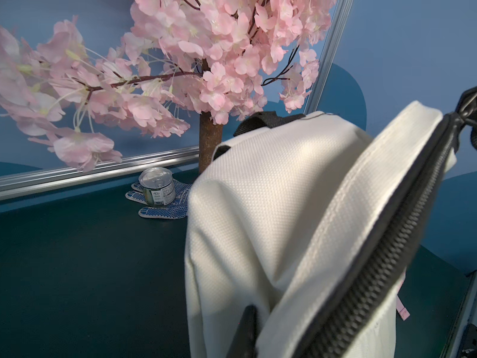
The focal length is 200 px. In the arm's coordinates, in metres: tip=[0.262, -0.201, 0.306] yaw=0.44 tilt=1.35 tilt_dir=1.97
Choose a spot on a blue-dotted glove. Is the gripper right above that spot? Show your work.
Blue-dotted glove: pixel (164, 211)
Spot straight below the gripper: (265, 302)
Offset right in the picture ≈ -0.181 m
Offset up in the picture ≈ 0.282 m
Picture right, in the arm's axes = (cos(yaw), sin(yaw)) = (cos(0.44), sin(0.44)) = (0.905, 0.426)
Picture up, in the arm's axes = (-sin(yaw), cos(yaw)) = (-0.426, 0.905)
Move = offset right × picture right + offset up × picture up = -0.181 × (0.905, 0.426) + 0.282 × (-0.426, 0.905) = (-0.284, 0.178) m
Target = tip + move = (0.262, -0.201) + (-0.284, 0.178) = (-0.022, -0.023) m
Length of the move = √((-0.284)² + 0.178²) = 0.335 m
Lined up (within 0.02 m)? 0.335 ≥ 0.02, so no
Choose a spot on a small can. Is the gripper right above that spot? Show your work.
Small can: pixel (156, 186)
Spot straight below the gripper: (265, 302)
Offset right in the picture ≈ -0.203 m
Offset up in the picture ≈ 0.307 m
Picture right, in the arm's axes = (cos(yaw), sin(yaw)) = (cos(0.44), sin(0.44)) = (0.905, 0.426)
Picture up, in the arm's axes = (-sin(yaw), cos(yaw)) = (-0.426, 0.905)
Move = offset right × picture right + offset up × picture up = -0.203 × (0.905, 0.426) + 0.307 × (-0.426, 0.905) = (-0.314, 0.191) m
Target = tip + move = (0.262, -0.201) + (-0.314, 0.191) = (-0.052, -0.010) m
Length of the move = √((-0.314)² + 0.191²) = 0.368 m
Lined up (within 0.02 m)? 0.368 ≥ 0.02, so no
